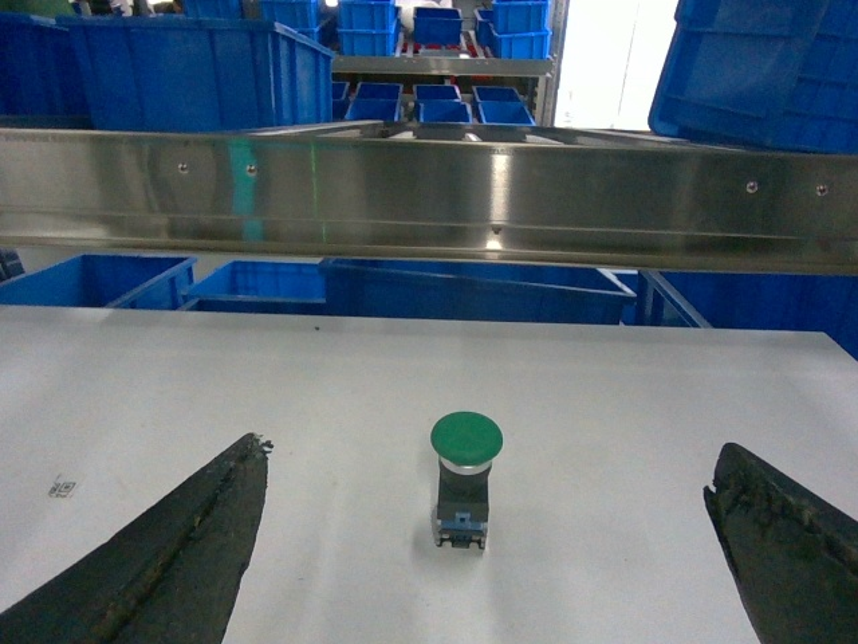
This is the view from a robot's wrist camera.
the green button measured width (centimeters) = 3.9
